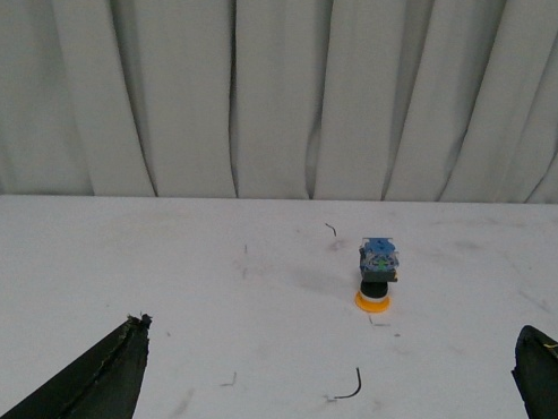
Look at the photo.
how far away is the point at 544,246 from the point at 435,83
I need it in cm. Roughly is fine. 26
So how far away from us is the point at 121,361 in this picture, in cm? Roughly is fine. 8
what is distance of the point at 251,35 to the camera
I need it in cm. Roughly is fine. 55
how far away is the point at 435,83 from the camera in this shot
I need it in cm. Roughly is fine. 58
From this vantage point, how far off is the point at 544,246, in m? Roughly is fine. 0.60
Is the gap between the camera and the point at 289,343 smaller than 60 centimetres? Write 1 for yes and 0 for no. 1
